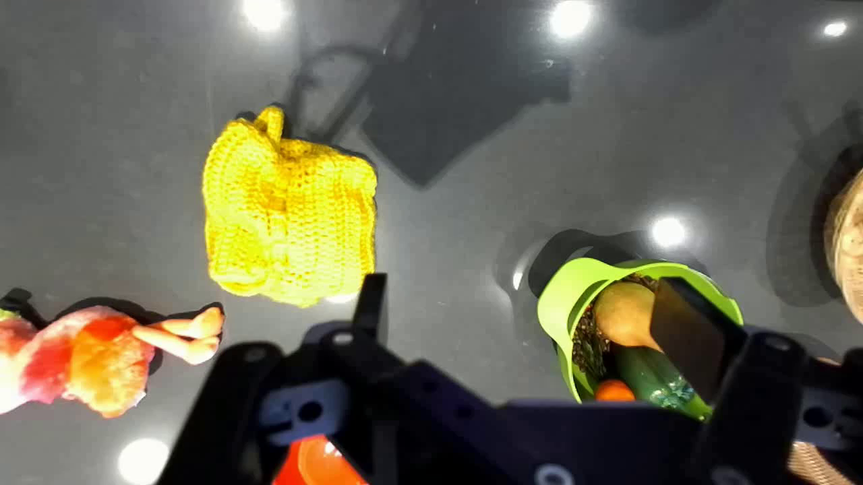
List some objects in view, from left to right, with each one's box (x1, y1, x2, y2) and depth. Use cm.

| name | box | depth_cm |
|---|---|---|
| doll | [0, 306, 224, 418] | 43.8 |
| yellow crocheted cloth | [203, 106, 376, 306] | 45.7 |
| green bowl | [537, 258, 743, 416] | 47.1 |
| orange carrot | [595, 379, 636, 401] | 49.6 |
| green cucumber | [613, 346, 694, 411] | 49.7 |

